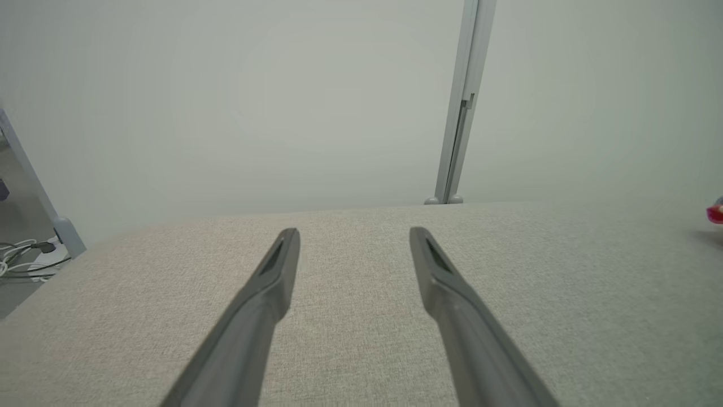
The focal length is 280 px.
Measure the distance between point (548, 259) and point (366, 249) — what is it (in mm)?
207

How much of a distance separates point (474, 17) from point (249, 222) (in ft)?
2.05

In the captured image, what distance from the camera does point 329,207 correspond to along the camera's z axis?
2.447ft

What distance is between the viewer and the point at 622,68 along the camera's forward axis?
654 millimetres

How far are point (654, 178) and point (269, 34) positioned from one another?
1.17 metres

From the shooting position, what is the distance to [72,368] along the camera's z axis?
0.20 metres

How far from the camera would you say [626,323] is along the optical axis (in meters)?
0.23

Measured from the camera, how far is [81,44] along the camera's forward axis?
505 millimetres

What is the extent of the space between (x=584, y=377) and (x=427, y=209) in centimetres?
27.9

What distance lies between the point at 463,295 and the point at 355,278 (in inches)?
8.57

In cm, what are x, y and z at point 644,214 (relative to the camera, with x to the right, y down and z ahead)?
(46.5, 0.0, 43.4)

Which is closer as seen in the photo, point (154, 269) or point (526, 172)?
point (154, 269)

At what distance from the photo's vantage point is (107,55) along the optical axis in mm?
522

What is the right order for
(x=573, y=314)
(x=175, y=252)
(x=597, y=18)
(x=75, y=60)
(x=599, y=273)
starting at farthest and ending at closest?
(x=597, y=18)
(x=75, y=60)
(x=175, y=252)
(x=599, y=273)
(x=573, y=314)

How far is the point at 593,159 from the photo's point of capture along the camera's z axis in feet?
2.52

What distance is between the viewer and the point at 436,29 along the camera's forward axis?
0.58 m

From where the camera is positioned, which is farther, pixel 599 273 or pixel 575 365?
pixel 599 273

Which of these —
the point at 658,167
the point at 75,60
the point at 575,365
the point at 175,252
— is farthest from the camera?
the point at 658,167

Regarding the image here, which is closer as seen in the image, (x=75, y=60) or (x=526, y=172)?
(x=75, y=60)

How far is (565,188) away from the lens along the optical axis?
0.81 meters

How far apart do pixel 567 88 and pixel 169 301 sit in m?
0.90

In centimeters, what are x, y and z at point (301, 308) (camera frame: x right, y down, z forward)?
(-5.5, 8.5, 24.8)

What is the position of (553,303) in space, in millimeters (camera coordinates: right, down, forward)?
(176, 82, 249)
